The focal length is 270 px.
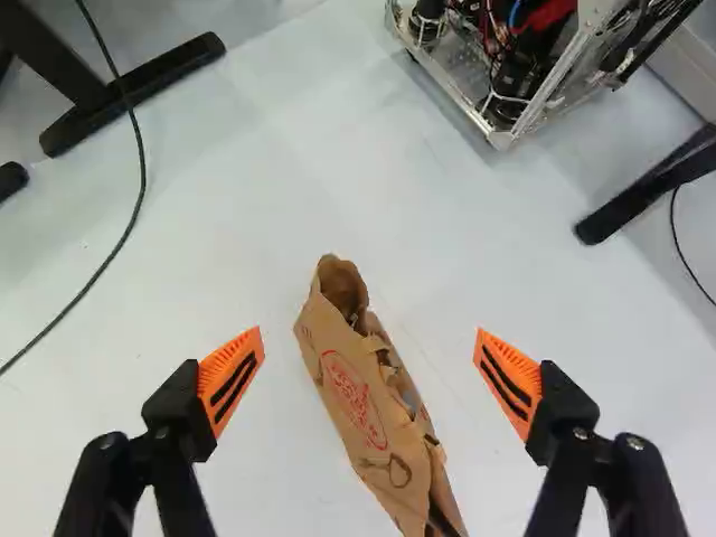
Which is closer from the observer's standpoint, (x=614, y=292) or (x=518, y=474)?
(x=518, y=474)

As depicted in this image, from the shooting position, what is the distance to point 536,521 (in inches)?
3.07

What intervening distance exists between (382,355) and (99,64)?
1.279m

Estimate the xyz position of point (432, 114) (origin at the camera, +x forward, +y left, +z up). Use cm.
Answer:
(75.3, -18.0, 46.7)

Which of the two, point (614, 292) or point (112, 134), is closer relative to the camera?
point (614, 292)

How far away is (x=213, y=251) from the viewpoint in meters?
0.680

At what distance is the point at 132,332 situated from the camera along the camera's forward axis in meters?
0.639

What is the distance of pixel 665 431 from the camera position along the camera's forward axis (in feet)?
1.944

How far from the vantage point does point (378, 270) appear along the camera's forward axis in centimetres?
66.8

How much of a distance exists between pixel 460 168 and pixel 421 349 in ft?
1.605

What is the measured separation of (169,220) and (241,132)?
1.023ft

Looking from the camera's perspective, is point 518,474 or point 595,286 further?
point 595,286

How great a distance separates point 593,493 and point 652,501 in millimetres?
754

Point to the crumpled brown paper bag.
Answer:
(364, 408)

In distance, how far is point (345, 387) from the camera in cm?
47.7

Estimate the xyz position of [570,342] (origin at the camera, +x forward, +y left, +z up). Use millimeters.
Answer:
(633, -480, -151)

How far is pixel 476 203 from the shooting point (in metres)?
0.701

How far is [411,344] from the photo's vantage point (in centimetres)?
63.3
